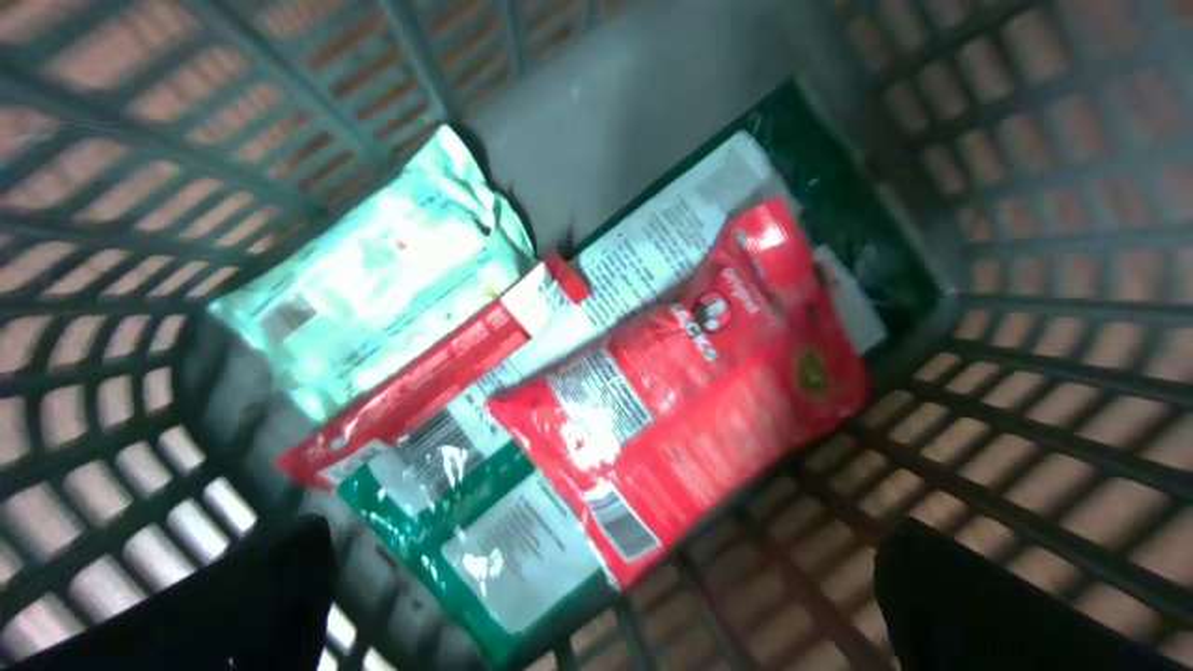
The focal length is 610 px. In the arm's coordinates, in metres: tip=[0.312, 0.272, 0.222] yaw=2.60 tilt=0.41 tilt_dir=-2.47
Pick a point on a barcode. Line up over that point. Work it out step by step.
Barcode: pixel (623, 528)
Going straight down, the gripper lands at: (538, 385)
Offset right in the image ≈ 0.038 m
Offset up in the image ≈ -0.065 m
Image right, in the arm's axes = (cos(yaw), sin(yaw)) = (cos(2.60), sin(2.60)) = (-0.857, 0.516)
Image up, in the arm's axes = (-sin(yaw), cos(yaw)) = (-0.516, -0.857)
Move = offset right × image right + offset up × image up = 0.038 × (-0.857, 0.516) + (-0.065) × (-0.516, -0.857) = (0.001, 0.075) m
Target = tip + move = (0.312, 0.272) + (0.001, 0.075) = (0.313, 0.347) m
Length of the move = √(0.001² + 0.075²) = 0.075 m
Lined up before moving (within 0.02 m)? 0.075 ≥ 0.02, so no
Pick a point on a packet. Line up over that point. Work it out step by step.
Packet: pixel (722, 379)
Going straight down, the gripper lands at: (538, 385)
Offset right in the image ≈ 0.080 m
Offset up in the image ≈ 0.004 m
Image right, in the arm's axes = (cos(yaw), sin(yaw)) = (cos(2.60), sin(2.60)) = (-0.857, 0.516)
Image up, in the arm's axes = (-sin(yaw), cos(yaw)) = (-0.516, -0.857)
Move = offset right × image right + offset up × image up = 0.080 × (-0.857, 0.516) + 0.004 × (-0.516, -0.857) = (-0.071, 0.038) m
Target = tip + move = (0.312, 0.272) + (-0.071, 0.038) = (0.241, 0.310) m
Length of the move = √((-0.071)² + 0.038²) = 0.081 m
Lined up before moving (within 0.02 m)? 0.081 ≥ 0.02, so no
